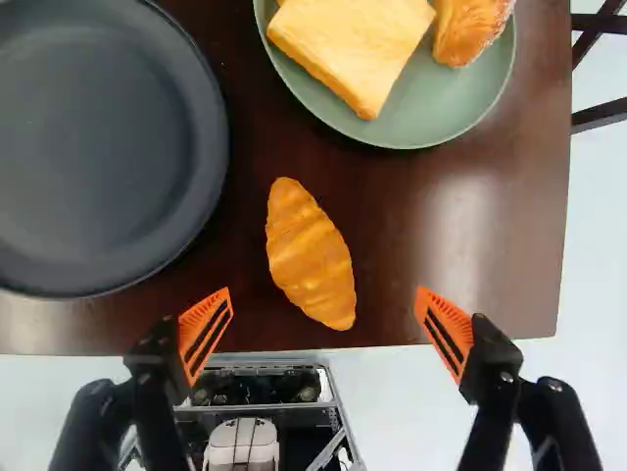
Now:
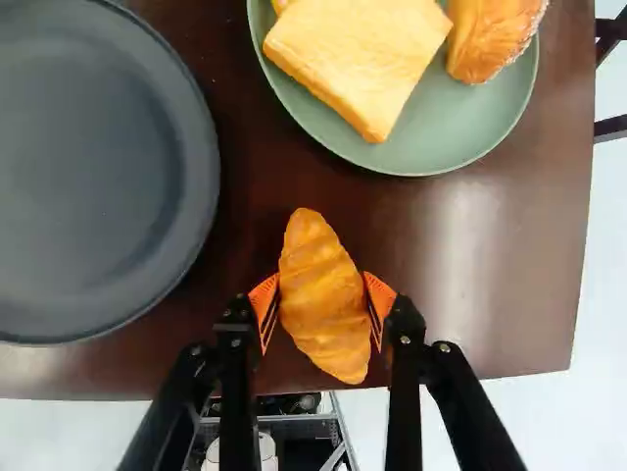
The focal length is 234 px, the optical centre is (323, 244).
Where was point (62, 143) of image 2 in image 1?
[85, 118]
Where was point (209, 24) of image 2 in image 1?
[217, 13]
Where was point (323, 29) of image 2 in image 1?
[320, 16]
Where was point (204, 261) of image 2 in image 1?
[213, 227]
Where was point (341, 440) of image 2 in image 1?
[341, 426]
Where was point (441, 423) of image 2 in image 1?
[440, 416]
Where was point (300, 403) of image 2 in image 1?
[301, 395]
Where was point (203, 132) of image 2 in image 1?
[213, 108]
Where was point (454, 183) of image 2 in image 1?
[441, 159]
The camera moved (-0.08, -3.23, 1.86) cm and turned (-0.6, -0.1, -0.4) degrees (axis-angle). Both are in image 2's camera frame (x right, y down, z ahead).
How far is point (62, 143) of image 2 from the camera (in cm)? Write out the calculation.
Same point in image 1: (85, 118)
Lens distortion: too large to triangulate
Depth by eye: about 16.4 cm
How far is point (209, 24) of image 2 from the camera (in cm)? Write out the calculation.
Same point in image 1: (217, 13)
Lens distortion: too large to triangulate
Depth by eye: about 18.0 cm
